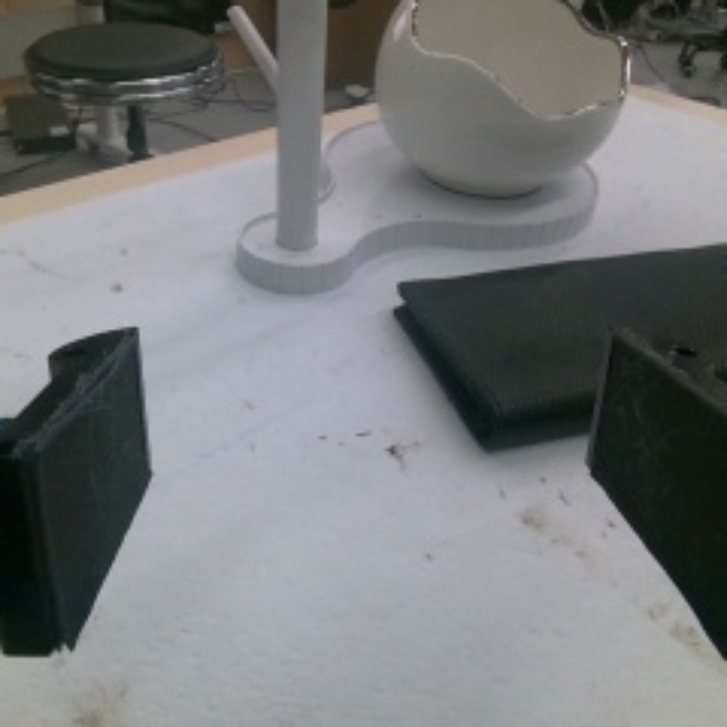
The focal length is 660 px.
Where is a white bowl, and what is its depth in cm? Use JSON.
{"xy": [492, 119], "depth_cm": 32.1}
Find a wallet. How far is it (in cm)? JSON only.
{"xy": [510, 328], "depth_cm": 26.7}
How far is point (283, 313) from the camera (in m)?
0.297
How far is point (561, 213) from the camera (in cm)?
36.6
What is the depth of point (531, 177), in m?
0.349
